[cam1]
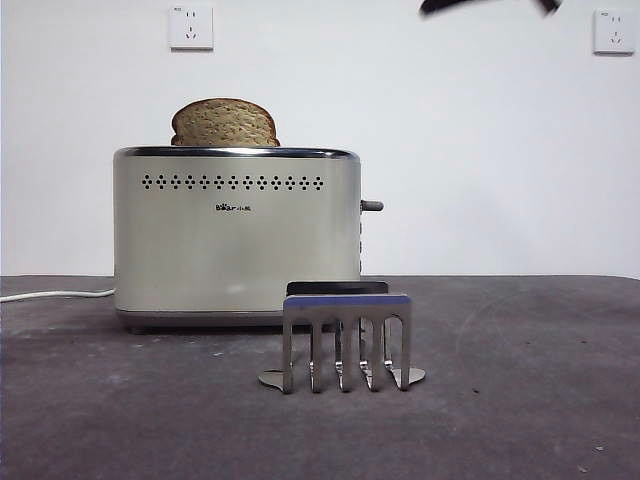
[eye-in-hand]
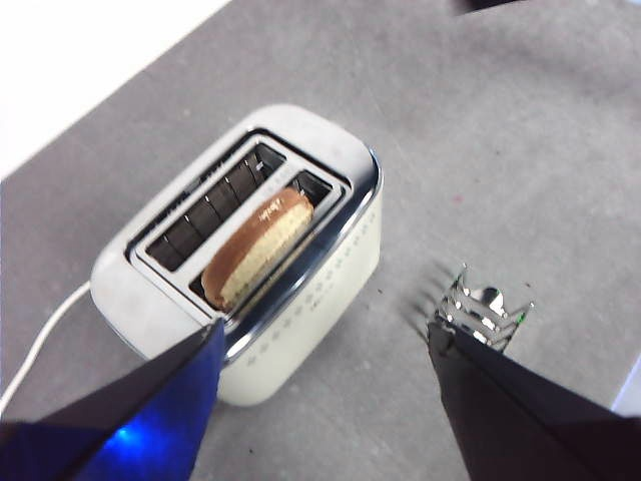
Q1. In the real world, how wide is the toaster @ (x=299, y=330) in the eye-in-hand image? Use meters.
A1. About 0.232 m, judging by the image.

